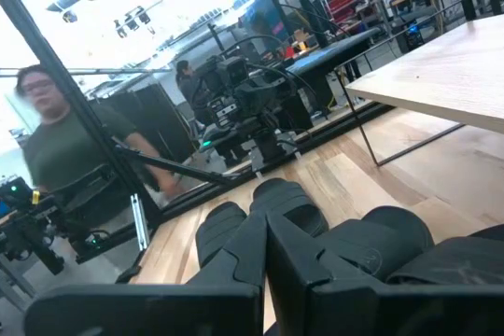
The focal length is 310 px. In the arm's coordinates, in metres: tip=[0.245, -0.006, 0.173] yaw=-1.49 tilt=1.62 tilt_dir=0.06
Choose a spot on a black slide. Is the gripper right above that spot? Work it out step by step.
Black slide: pixel (281, 197)
Spot straight below the gripper: below the picture
Error right in the picture ≈ -0.005 m
Error up in the picture ≈ 0.340 m
Picture right, in the arm's axes = (cos(yaw), sin(yaw)) = (cos(-1.49), sin(-1.49)) = (0.081, -0.997)
Picture up, in the arm's axes = (-sin(yaw), cos(yaw)) = (0.997, 0.081)
Move = error right × picture right + error up × picture up = -0.005 × (0.081, -0.997) + 0.340 × (0.997, 0.081) = (0.339, 0.033) m
Target = tip + move = (0.245, -0.006) + (0.339, 0.033) = (0.584, 0.027) m
Length of the move = √(0.339² + 0.033²) = 0.341 m
Lined up (within 0.02 m)? 0.341 ≥ 0.02, so no
